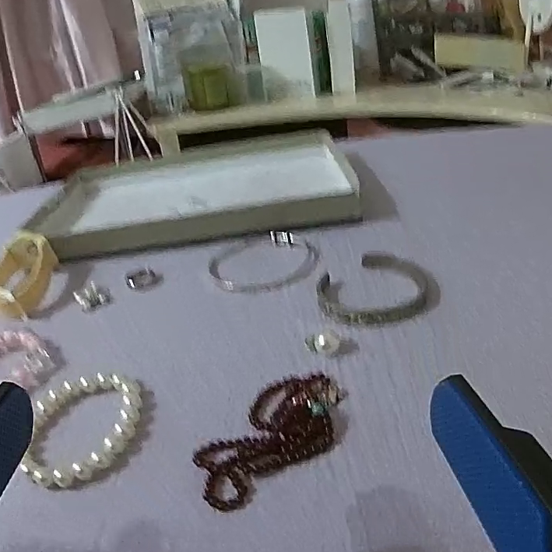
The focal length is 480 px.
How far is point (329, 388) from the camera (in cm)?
21.6
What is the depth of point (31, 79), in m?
1.17
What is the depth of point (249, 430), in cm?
20.3
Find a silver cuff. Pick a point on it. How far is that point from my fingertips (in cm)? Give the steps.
Where the fingertips would meet: pixel (236, 378), depth ≈ 12.9 cm
Silver cuff: pixel (283, 240), depth ≈ 36.0 cm
Forward = object depth - fingertip depth = 36.0 - 12.9 = 23.1 cm
Right of the fingertips ≈ 3.7 cm
Down from the fingertips ≈ -4.0 cm
Total distance = √(forward² + right² + down²) = √(23.1² + 3.7² + (-4.0)²) = 23.7 cm
